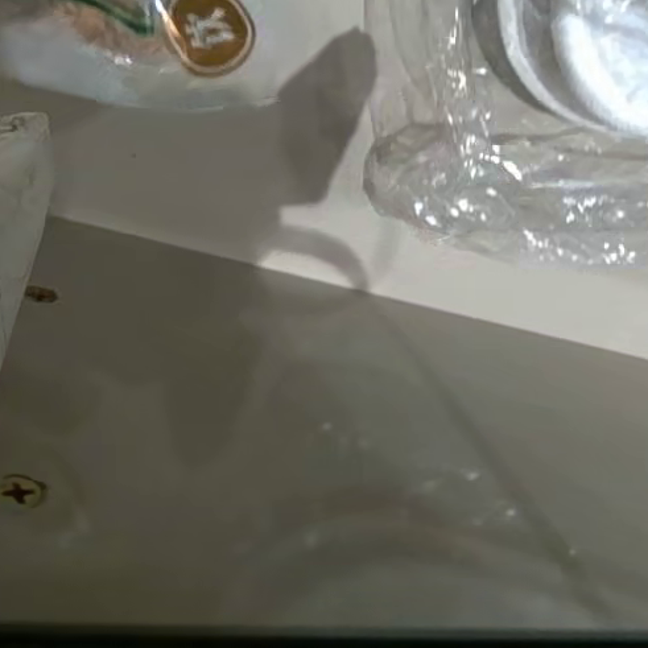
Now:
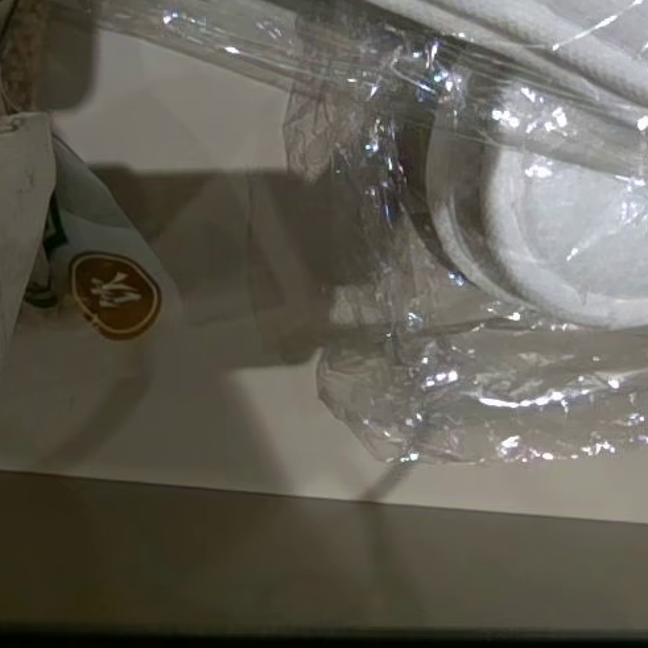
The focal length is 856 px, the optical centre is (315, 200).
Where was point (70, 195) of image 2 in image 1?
out of view
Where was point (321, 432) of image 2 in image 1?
[360, 224]
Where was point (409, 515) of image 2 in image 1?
[430, 315]
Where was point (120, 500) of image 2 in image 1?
[170, 262]
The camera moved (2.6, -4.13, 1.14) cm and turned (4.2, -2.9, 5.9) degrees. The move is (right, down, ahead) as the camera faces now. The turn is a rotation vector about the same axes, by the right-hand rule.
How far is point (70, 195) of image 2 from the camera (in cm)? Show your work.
Match in image 1: out of view, so can't triangulate
Depth by eye: about 17.9 cm
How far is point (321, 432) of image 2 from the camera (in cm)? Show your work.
Match in image 1: (360, 224)
Lens distortion: small
Without the rotation = (360, 224) rotated by (-4.2, 2.9, -5.9) degrees = (409, 280)
Shift in y = 280 - 432 = -152 px
Pixels from centre = 280 - 200 = 80 px
Depth = (focal length * move down - pixels from centre * move ahead) / shift = (856 * (-4.13) - 80 * 1.14) / (-152) = (-3535.28 - 91.2) / (-152) = -3626.48 / (-152) = 23.9 cm
